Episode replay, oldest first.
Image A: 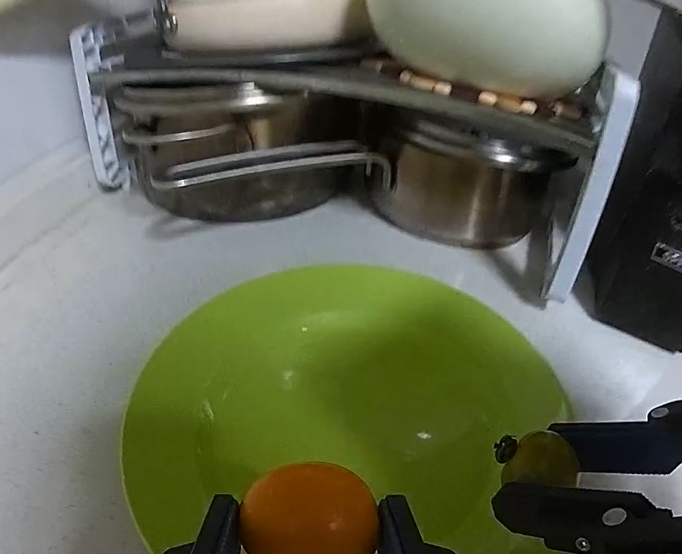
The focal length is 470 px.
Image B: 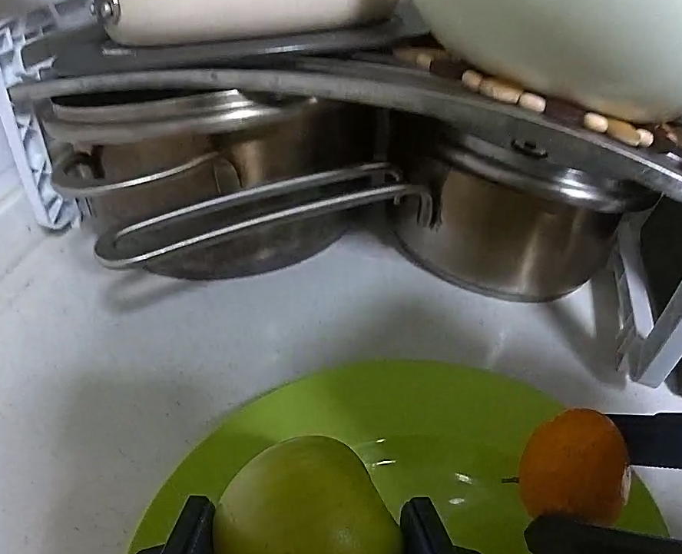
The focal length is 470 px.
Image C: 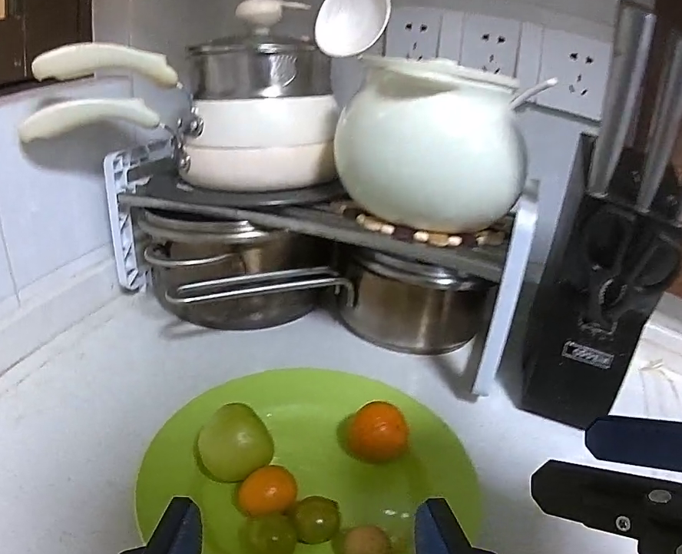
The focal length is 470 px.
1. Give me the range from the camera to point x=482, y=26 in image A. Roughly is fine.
224 millimeters.
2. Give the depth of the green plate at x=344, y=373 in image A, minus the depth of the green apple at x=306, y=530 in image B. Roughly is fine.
160 millimeters.
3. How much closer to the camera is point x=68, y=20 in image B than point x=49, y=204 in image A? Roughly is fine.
113 millimeters.
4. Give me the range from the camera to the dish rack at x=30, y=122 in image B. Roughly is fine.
240 millimeters.
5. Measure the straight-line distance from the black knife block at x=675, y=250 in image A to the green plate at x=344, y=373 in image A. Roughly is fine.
236 millimeters.
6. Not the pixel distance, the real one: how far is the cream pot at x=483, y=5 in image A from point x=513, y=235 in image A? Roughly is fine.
197 millimeters.
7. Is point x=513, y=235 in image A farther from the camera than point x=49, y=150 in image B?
Yes.
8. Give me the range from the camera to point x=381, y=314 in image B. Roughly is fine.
258 millimeters.
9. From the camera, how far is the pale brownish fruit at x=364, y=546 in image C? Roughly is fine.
224 millimeters.
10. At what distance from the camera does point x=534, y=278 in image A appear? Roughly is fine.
342 millimeters.
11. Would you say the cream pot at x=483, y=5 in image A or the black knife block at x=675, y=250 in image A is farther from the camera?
The black knife block.
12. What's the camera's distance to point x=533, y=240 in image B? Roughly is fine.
242 millimeters.
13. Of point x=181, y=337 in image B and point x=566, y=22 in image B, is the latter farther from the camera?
No.
